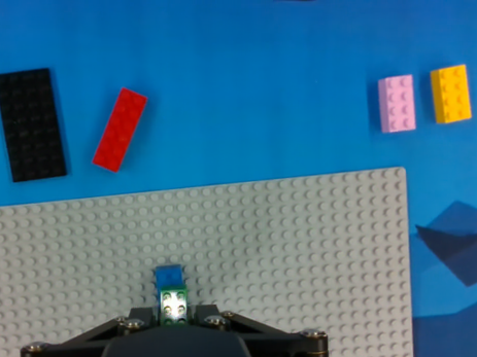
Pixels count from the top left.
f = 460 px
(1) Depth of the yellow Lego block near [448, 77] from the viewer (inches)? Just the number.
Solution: 10.8
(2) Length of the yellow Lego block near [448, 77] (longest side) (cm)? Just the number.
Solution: 3.2
